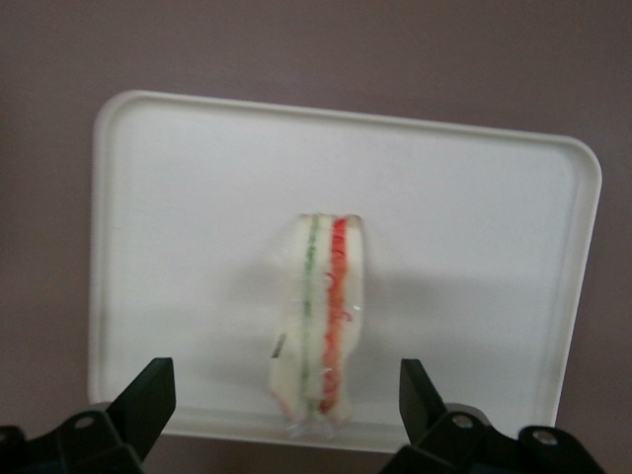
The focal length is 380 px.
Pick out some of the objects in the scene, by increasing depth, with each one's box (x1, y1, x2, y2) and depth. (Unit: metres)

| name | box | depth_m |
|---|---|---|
| wrapped sandwich | [270, 214, 363, 424] | 0.275 |
| white plastic tray | [90, 92, 600, 451] | 0.302 |

